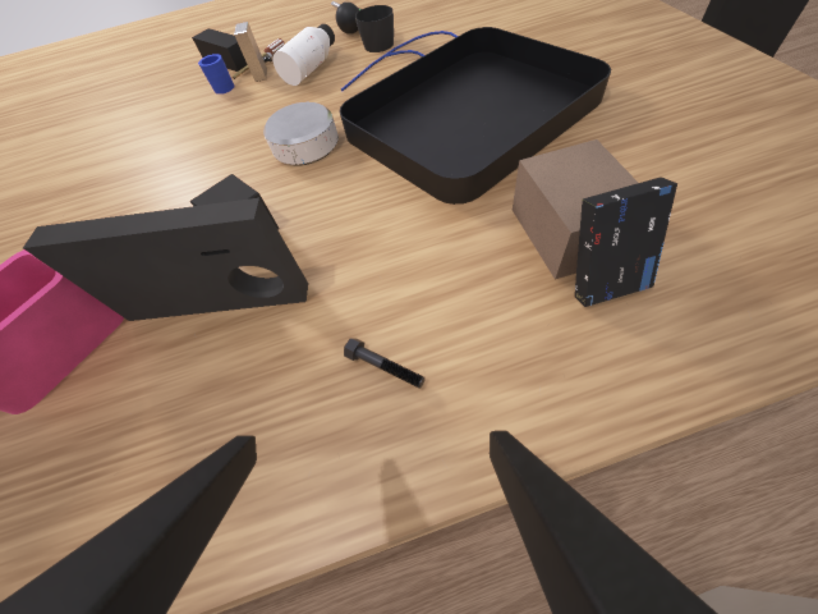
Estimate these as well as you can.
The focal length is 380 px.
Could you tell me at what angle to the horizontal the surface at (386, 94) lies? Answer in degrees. 89 degrees
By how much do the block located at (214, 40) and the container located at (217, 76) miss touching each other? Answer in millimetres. 31 millimeters
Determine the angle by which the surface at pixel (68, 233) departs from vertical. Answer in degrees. 90 degrees
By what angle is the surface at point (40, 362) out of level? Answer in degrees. 90 degrees
